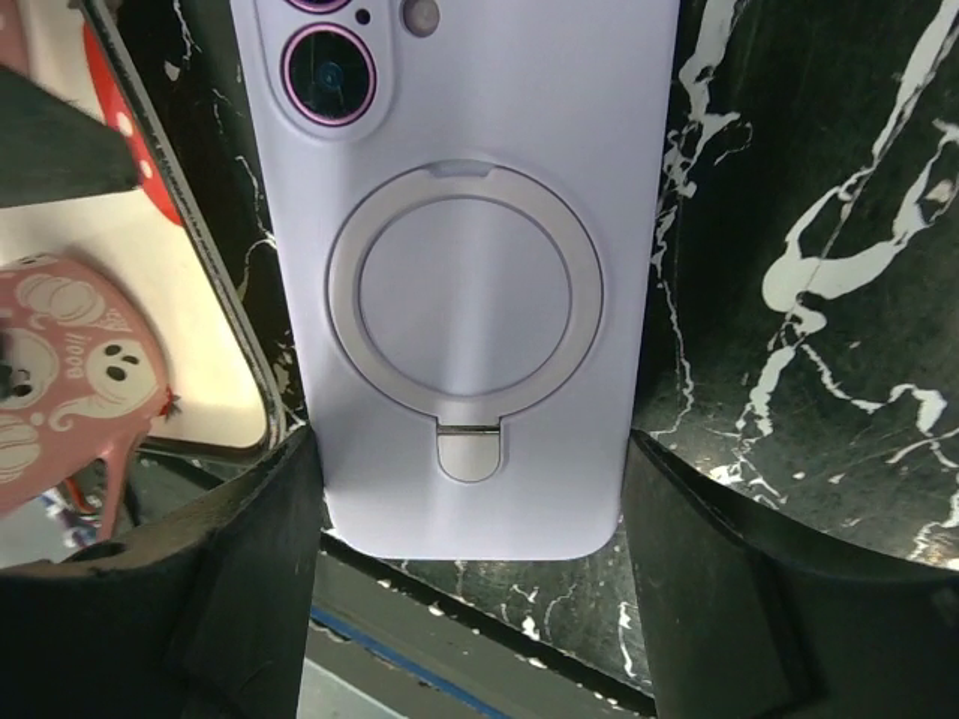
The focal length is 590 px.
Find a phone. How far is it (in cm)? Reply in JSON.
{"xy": [460, 150], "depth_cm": 10.6}
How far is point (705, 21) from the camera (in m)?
0.111
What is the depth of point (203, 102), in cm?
17.9
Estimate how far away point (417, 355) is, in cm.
12.5
